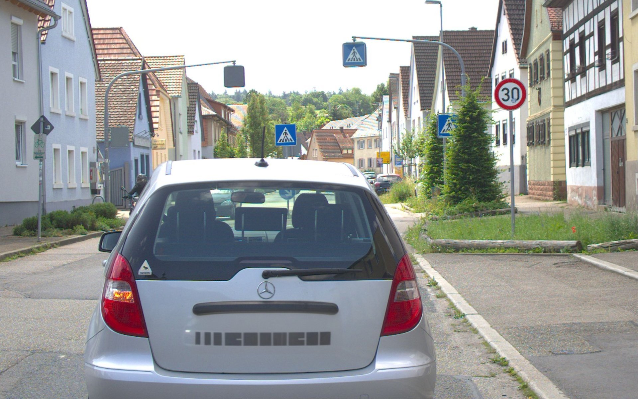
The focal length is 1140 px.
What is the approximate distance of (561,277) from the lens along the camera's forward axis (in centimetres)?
1580

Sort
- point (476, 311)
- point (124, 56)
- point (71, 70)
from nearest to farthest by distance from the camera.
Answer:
point (476, 311) → point (71, 70) → point (124, 56)

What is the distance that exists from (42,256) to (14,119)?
1146cm

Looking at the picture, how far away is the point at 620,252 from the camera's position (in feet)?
60.8

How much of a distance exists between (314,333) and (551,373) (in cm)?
368

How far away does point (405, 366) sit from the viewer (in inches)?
215

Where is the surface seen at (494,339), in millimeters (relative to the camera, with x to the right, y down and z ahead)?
(1649, 1324, 10543)

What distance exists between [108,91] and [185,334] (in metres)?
47.5

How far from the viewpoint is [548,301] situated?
13077mm

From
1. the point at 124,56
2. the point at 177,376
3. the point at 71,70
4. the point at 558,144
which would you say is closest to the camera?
the point at 177,376

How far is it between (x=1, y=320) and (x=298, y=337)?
727 centimetres

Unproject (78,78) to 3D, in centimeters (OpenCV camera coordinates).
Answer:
(-843, -412, 4033)

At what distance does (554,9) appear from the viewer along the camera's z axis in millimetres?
45798

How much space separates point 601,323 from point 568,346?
1454 mm

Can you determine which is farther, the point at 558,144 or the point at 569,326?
the point at 558,144

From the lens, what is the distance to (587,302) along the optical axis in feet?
41.9

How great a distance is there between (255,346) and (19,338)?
5.96m

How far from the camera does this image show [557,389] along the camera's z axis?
26.2 feet

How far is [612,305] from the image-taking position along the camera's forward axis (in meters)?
12.3

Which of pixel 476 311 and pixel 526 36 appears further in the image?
pixel 526 36

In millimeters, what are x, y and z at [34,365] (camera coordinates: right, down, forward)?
(-2250, 1347, 9062)

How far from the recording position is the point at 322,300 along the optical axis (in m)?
5.42

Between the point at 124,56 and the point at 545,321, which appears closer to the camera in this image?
the point at 545,321
